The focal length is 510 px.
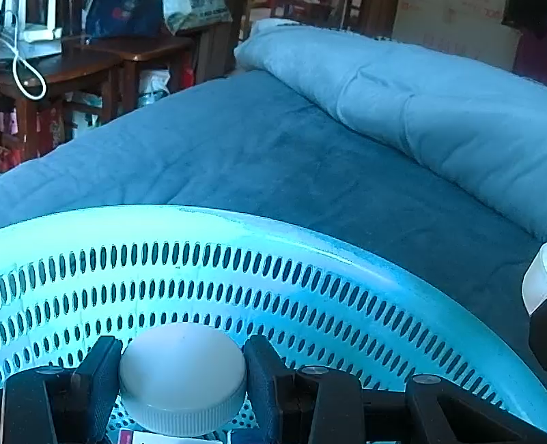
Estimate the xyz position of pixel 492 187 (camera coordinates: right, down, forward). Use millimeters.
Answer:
(349, -53, 757)

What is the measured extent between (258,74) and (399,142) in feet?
1.456

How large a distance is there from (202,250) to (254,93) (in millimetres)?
744

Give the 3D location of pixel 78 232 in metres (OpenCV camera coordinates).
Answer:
(-0.117, 0.007, 0.291)

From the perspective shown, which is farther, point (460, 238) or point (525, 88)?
point (525, 88)

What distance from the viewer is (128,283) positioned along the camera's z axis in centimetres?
31.8

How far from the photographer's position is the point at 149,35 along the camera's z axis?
5.774 ft

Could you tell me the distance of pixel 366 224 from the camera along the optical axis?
0.645 m

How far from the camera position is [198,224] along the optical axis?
1.083ft

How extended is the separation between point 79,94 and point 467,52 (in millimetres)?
1273

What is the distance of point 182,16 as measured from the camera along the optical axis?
181.3 cm

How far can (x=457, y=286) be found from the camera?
1.871 feet

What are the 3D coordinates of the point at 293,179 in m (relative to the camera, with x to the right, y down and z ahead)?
(0.029, -0.058, 0.705)

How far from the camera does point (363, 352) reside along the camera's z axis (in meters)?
0.336

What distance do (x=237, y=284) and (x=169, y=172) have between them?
13.53 inches

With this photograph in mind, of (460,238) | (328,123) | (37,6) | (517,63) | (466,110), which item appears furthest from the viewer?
(517,63)

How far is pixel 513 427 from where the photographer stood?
0.256 feet

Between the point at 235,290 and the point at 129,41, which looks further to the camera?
the point at 129,41

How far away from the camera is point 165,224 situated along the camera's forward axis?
12.66 inches

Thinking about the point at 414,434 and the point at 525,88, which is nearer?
the point at 414,434

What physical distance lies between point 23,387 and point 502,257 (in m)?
0.674

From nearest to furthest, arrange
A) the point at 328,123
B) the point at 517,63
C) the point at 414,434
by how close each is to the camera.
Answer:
1. the point at 414,434
2. the point at 328,123
3. the point at 517,63

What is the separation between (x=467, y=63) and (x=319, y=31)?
36.1 cm
